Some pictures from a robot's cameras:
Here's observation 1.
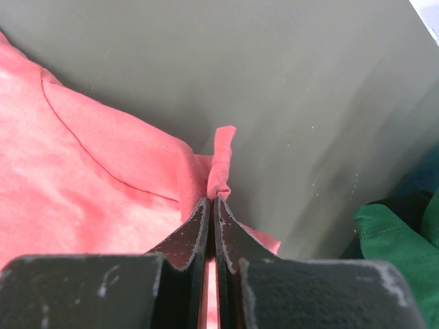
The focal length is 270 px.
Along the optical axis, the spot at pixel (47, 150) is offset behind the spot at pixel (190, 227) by 2.8 inches.
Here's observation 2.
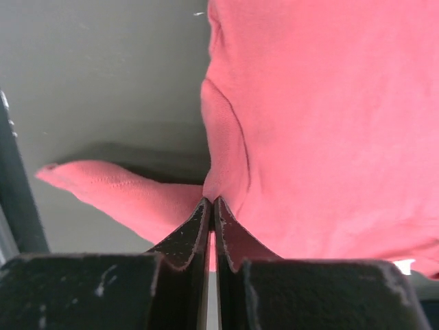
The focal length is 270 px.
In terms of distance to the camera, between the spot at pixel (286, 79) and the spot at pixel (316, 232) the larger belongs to the spot at pixel (316, 232).
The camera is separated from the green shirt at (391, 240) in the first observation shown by 7.2 inches.
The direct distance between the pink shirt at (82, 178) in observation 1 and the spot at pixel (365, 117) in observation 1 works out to 10.0 inches.
